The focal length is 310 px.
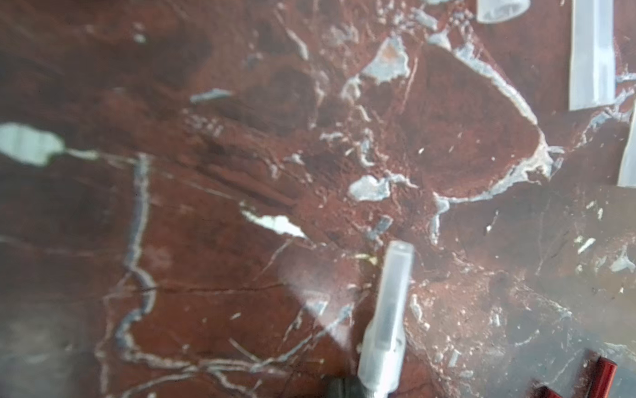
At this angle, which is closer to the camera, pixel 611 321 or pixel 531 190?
pixel 531 190

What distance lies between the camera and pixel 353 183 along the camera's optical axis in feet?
0.276

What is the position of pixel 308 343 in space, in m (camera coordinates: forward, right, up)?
(0.088, -0.002, -0.039)

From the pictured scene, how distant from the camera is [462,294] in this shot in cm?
10.7

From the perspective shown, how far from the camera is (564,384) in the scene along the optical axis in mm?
146

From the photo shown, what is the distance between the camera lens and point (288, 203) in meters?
0.079

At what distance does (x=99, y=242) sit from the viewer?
6.7cm

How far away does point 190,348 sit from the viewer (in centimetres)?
7.7

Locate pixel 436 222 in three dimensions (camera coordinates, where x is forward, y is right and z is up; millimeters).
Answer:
(97, 39, -7)

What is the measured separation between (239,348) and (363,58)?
0.254ft

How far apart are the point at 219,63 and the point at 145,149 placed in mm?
23

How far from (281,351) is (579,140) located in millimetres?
133

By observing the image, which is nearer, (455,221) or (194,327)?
(194,327)

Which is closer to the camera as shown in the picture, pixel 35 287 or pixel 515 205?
pixel 35 287

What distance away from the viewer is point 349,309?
0.091 m

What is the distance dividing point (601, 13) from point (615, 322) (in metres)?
0.151

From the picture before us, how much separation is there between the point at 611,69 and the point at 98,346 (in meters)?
0.167

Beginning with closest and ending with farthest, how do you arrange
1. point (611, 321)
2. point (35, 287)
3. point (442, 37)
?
point (35, 287), point (442, 37), point (611, 321)

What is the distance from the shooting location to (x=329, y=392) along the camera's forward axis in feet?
0.269

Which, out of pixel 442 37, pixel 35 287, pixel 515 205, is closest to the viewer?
pixel 35 287

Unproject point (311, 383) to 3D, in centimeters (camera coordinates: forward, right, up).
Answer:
(9.1, -0.2, -5.2)

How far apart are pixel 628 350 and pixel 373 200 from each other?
206 millimetres

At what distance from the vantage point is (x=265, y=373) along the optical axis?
85 millimetres
